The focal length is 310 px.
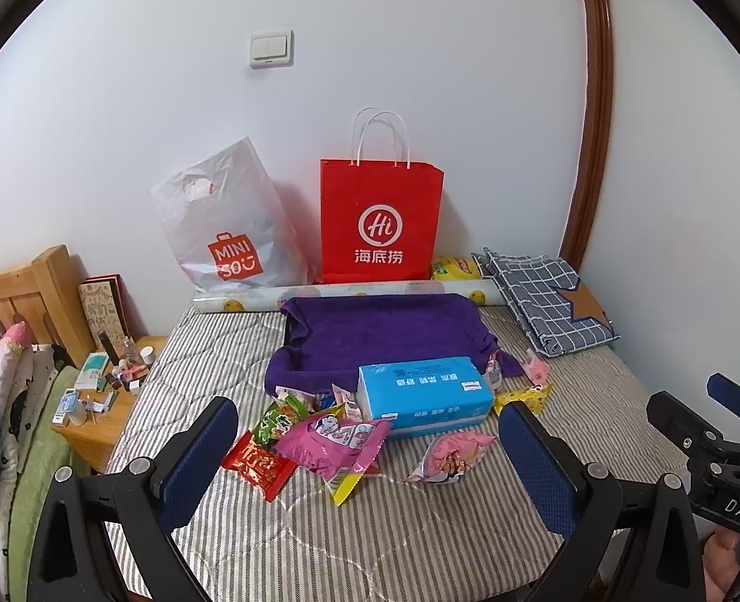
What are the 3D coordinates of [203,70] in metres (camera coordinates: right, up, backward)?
(-0.346, 0.487, -0.453)

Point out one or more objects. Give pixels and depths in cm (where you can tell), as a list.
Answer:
- striped bed (362, 551): 22.9 cm
- light switch (270, 48)
- blue tissue pack (425, 391): 35.3 cm
- red packet (258, 464): 28.3 cm
- purple towel (382, 330): 55.3 cm
- pink packet (334, 439): 27.3 cm

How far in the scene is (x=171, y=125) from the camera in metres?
0.501

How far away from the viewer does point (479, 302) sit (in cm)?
64.0

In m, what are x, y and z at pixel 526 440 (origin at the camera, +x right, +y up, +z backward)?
(0.049, -0.043, -0.083)

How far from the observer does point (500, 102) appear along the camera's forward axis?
572mm

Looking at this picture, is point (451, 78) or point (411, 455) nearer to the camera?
point (411, 455)

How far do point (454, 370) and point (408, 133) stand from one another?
1.636 feet

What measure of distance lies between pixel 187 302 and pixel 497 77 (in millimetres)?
951

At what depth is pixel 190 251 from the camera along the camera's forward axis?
530mm

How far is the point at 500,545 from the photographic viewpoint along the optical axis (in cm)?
22.8

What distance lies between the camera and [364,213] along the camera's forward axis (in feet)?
1.901

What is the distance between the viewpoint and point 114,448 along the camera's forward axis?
0.277 metres

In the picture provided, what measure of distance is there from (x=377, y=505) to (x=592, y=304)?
2.125 ft

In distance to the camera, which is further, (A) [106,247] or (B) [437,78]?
(A) [106,247]

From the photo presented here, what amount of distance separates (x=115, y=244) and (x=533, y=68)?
1.139m

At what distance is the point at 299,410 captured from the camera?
32.9 centimetres

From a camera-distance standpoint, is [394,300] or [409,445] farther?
[394,300]
